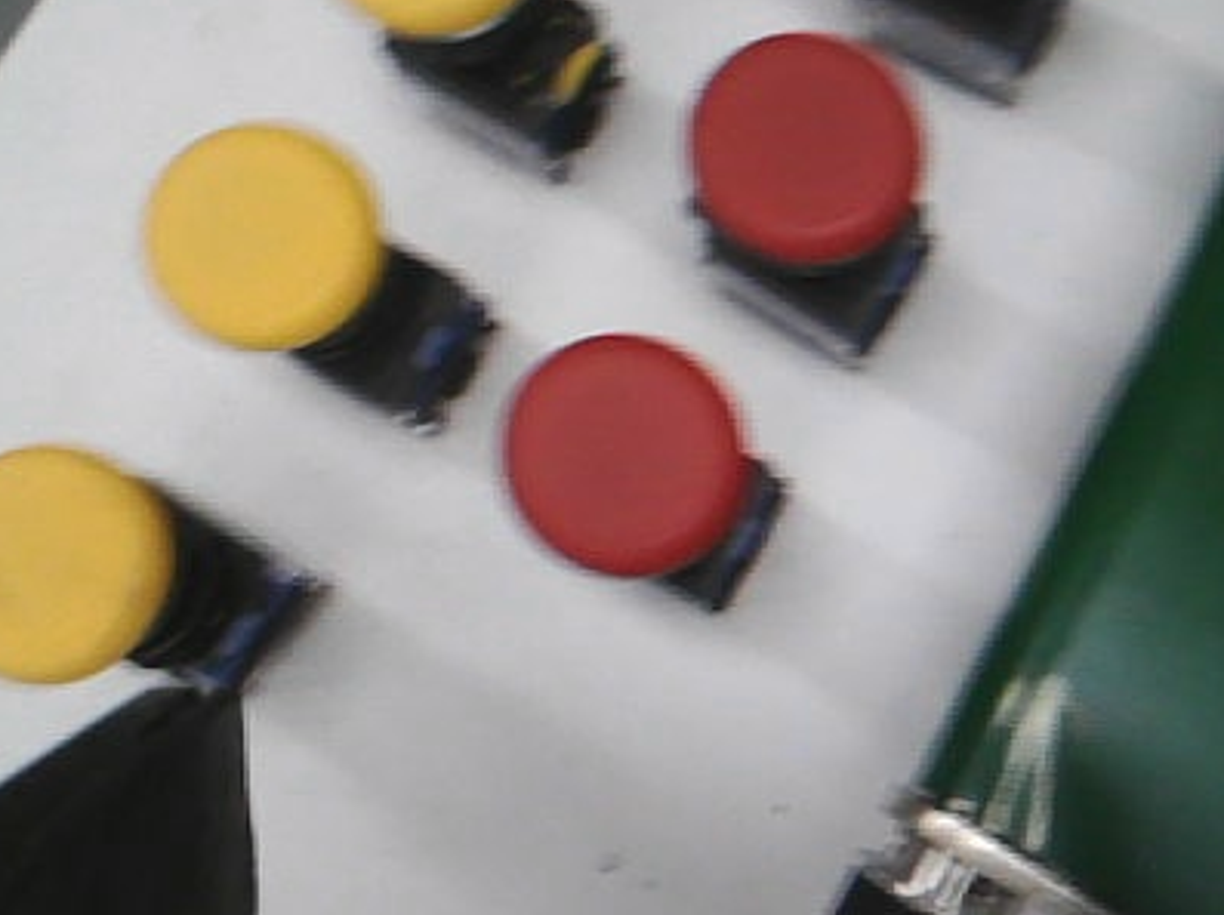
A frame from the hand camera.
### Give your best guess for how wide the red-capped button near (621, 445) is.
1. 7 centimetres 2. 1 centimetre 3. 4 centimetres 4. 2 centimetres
3

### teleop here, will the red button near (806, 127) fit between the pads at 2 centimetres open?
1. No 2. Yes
1

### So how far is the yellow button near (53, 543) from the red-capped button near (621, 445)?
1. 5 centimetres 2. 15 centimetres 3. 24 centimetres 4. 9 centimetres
4

